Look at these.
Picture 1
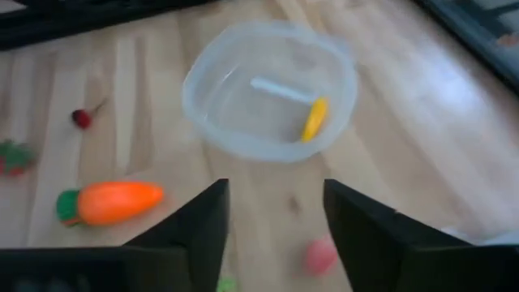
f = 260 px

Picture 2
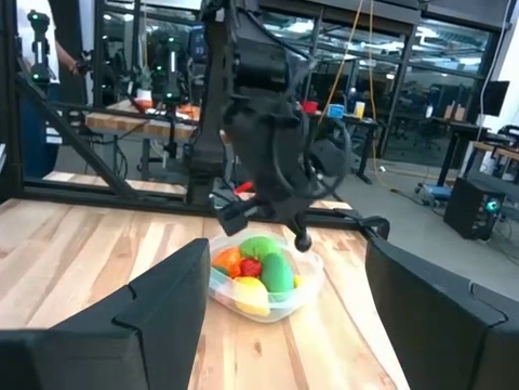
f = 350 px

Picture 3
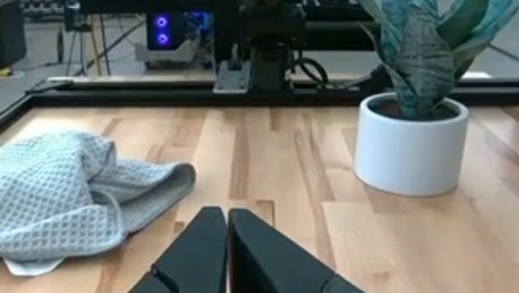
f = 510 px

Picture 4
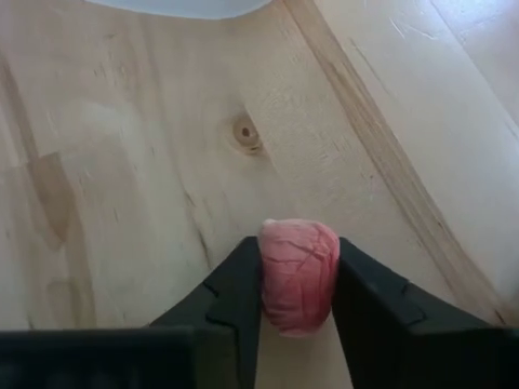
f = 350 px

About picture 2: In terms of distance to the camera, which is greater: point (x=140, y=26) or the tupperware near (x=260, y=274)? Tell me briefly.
Looks like point (x=140, y=26).
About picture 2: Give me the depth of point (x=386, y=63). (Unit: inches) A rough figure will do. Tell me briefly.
About 176 inches.
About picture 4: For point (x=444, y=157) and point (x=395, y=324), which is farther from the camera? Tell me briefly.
point (x=444, y=157)
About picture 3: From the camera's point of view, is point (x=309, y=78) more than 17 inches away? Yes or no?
yes
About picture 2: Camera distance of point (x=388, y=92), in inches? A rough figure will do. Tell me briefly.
Roughly 180 inches.
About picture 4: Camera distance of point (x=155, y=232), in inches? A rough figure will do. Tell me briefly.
It's about 4 inches away.
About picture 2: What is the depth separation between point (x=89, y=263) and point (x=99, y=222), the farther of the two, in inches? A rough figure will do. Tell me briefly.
Point (x=99, y=222) is 5 inches farther back.
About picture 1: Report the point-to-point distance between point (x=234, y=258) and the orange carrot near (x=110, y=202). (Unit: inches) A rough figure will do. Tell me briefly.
About 5 inches, straight-line.
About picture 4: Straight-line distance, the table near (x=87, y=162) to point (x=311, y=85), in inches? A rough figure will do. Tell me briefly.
Just about 3 inches.
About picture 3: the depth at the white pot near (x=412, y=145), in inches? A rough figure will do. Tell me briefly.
Close to 19 inches.
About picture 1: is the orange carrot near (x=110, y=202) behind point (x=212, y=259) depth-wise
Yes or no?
yes
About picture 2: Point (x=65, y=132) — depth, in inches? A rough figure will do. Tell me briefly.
Looks like 26 inches.
